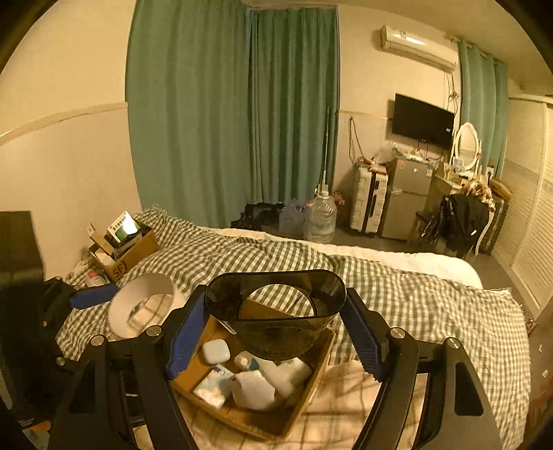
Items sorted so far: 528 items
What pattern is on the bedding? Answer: The bedding has a dark and light checked pattern.
distance from camera to the spot at <162, 203>? Answer: about 1.07 m
Give me the range from the camera to the bed at <397, 287>. Answer: about 0.43 m
depth of the small grey fridge at <408, 197> Answer: about 1.67 m
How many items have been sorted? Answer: 528 items
Determine the distance from the white suitcase at <368, 201> to the bed at <397, 287>. Answer: about 1.50 m
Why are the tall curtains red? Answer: They aren't red; they're green.
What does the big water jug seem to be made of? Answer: Clear plastic
